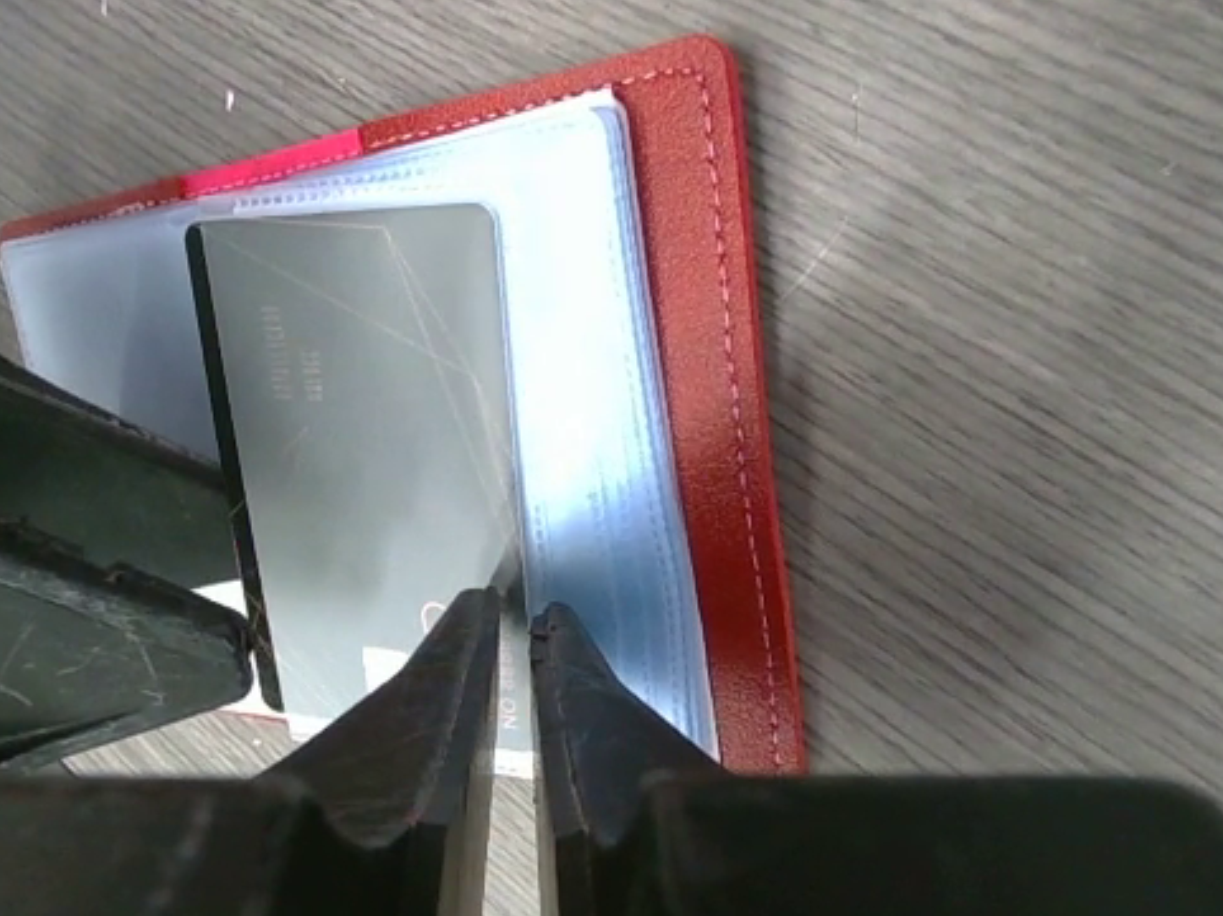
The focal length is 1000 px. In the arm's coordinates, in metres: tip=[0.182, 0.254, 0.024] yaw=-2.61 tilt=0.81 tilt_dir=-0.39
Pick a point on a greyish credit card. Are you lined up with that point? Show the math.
Greyish credit card: at (353, 323)
Where the gripper would land if lowered vertically: (512, 617)
Gap right in the picture ≈ -0.024 m
Gap up in the picture ≈ 0.043 m
Picture right, in the arm's axes = (cos(yaw), sin(yaw)) = (cos(-2.61), sin(-2.61)) = (-0.862, -0.507)
Picture up, in the arm's axes = (-sin(yaw), cos(yaw)) = (0.507, -0.862)
Move = gap right · picture right + gap up · picture up = -0.024 · (-0.862, -0.507) + 0.043 · (0.507, -0.862) = (0.042, -0.025) m
New position = tip + move = (0.182, 0.254) + (0.042, -0.025) = (0.224, 0.229) m
Distance to move = √(0.042² + (-0.025)²) = 0.049 m
Lined up (within 0.02 m)? 0.049 ≥ 0.02, so no
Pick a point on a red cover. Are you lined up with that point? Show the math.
Red cover: at (673, 87)
Where the gripper would land if lowered vertically: (512, 617)
Gap right in the picture ≈ 0.023 m
Gap up in the picture ≈ 0.074 m
Picture right, in the arm's axes = (cos(yaw), sin(yaw)) = (cos(-2.61), sin(-2.61)) = (-0.862, -0.507)
Picture up, in the arm's axes = (-sin(yaw), cos(yaw)) = (0.507, -0.862)
Move = gap right · picture right + gap up · picture up = 0.023 · (-0.862, -0.507) + 0.074 · (0.507, -0.862) = (0.018, -0.075) m
New position = tip + move = (0.182, 0.254) + (0.018, -0.075) = (0.200, 0.179) m
Distance to move = √(0.018² + (-0.075)²) = 0.077 m
Lined up (within 0.02 m)? 0.077 ≥ 0.02, so no
